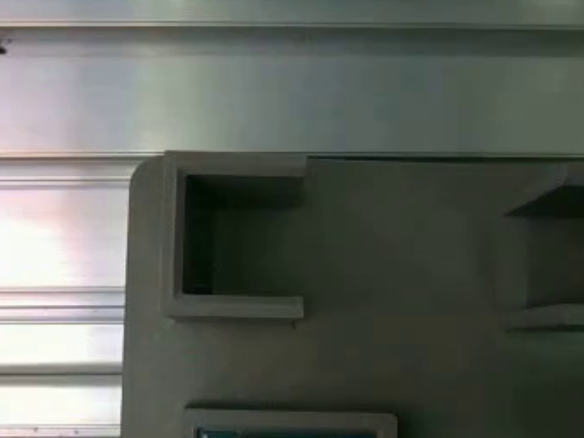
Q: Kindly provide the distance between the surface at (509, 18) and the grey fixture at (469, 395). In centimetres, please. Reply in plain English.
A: Approximately 11.5 centimeters.
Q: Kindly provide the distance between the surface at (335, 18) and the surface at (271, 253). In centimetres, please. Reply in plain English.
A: Approximately 7.5 centimeters.
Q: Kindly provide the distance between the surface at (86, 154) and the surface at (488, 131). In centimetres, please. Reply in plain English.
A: Approximately 12.0 centimeters.
